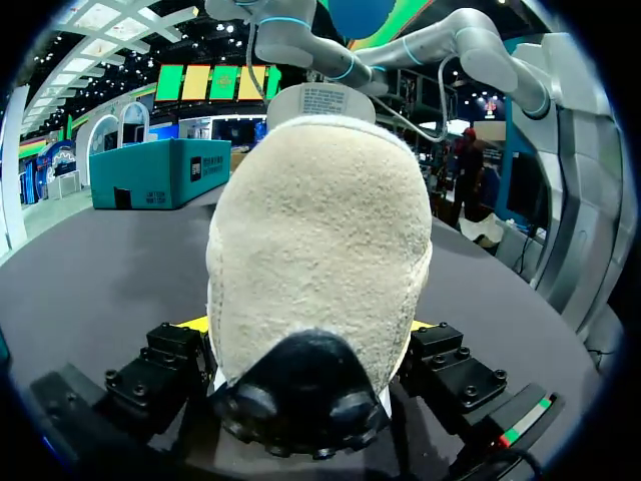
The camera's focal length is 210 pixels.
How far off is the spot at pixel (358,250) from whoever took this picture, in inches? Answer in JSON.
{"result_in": 2.1}
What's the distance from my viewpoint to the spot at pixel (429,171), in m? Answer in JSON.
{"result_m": 2.378}
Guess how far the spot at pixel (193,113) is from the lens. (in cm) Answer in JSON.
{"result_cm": 486.3}
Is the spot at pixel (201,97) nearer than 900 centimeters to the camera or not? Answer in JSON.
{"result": true}
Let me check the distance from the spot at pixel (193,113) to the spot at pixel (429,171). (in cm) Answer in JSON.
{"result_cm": 644.4}
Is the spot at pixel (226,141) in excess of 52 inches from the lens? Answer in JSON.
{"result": false}
